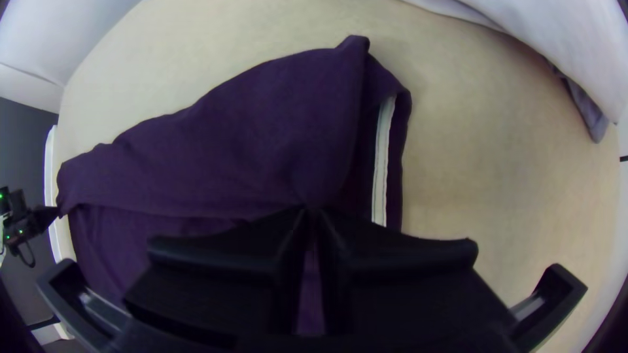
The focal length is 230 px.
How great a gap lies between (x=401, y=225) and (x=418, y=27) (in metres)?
0.133

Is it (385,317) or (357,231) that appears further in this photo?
(357,231)

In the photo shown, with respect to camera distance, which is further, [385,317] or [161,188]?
[161,188]

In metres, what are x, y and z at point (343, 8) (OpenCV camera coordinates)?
(0.021, -0.106, 0.144)

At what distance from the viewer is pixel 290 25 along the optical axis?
0.151 metres

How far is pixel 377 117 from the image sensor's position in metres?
0.115

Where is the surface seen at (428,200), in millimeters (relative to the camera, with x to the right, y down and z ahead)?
(66, 29, 117)

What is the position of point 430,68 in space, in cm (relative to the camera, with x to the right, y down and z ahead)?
(7.5, -5.3, 12.5)

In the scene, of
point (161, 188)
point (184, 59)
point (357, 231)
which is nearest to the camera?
point (357, 231)

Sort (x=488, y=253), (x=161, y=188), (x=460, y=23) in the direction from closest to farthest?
1. (x=488, y=253)
2. (x=460, y=23)
3. (x=161, y=188)

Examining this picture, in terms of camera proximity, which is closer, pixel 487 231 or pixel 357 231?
pixel 357 231

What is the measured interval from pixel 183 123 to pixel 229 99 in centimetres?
4.0

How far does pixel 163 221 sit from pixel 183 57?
151 mm

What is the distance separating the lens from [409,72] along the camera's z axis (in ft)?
0.419

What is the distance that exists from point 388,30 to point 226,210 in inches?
6.51

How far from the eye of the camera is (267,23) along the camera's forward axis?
0.156 meters

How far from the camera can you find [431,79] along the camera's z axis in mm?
124

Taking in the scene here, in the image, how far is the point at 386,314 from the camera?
0.098 ft

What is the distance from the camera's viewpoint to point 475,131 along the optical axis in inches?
4.48

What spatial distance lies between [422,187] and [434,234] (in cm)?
3.0

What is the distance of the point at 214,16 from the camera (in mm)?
173

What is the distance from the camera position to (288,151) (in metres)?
0.120

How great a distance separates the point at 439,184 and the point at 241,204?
0.403 feet
